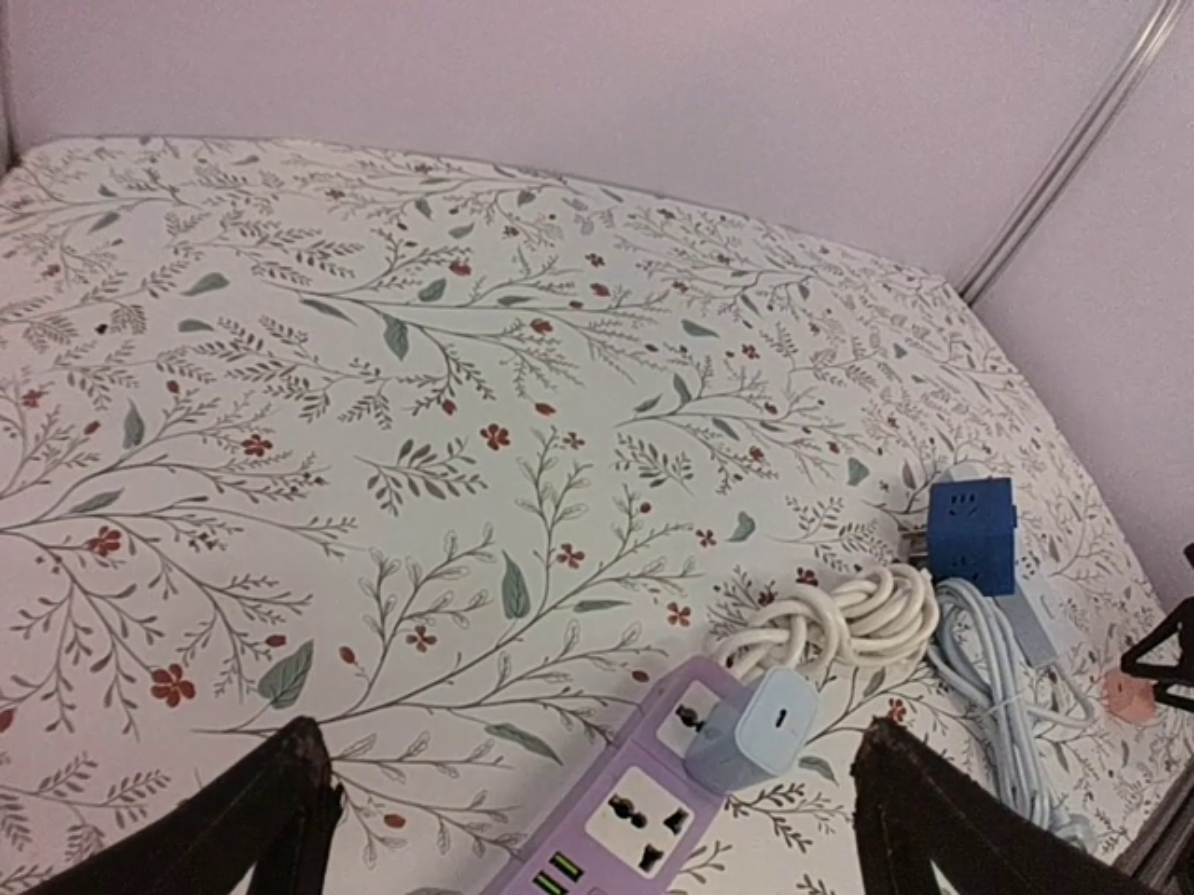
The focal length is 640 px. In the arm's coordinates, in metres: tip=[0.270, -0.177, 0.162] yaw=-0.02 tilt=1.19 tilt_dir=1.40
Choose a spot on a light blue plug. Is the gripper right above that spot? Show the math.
Light blue plug: at (752, 728)
Where the gripper would land: (445, 841)
Error right in the image ~ 0.093 m
Error up in the image ~ 0.038 m
Image right, in the arm's axes = (cos(yaw), sin(yaw)) = (cos(-0.02), sin(-0.02)) = (1.000, -0.020)
Image up, in the arm's axes = (-sin(yaw), cos(yaw)) = (0.020, 1.000)
Move = error right * image right + error up * image up = 0.093 * (1.000, -0.020) + 0.038 * (0.020, 1.000) = (0.094, 0.036) m
Target = tip + move = (0.270, -0.177) + (0.094, 0.036) = (0.364, -0.141) m
Length of the move = sqrt(0.094**2 + 0.036**2) = 0.101 m
Lined up (within 0.02 m)? 0.101 >= 0.02, so no
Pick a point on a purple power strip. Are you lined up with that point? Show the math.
Purple power strip: at (625, 821)
Where the gripper would land: (445, 841)
Error right in the image ~ 0.062 m
Error up in the image ~ 0.009 m
Image right, in the arm's axes = (cos(yaw), sin(yaw)) = (cos(-0.02), sin(-0.02)) = (1.000, -0.020)
Image up, in the arm's axes = (-sin(yaw), cos(yaw)) = (0.020, 1.000)
Move = error right * image right + error up * image up = 0.062 * (1.000, -0.020) + 0.009 * (0.020, 1.000) = (0.062, 0.008) m
Target = tip + move = (0.270, -0.177) + (0.062, 0.008) = (0.332, -0.169) m
Length of the move = sqrt(0.062**2 + 0.008**2) = 0.063 m
Lined up (within 0.02 m)? 0.063 >= 0.02, so no
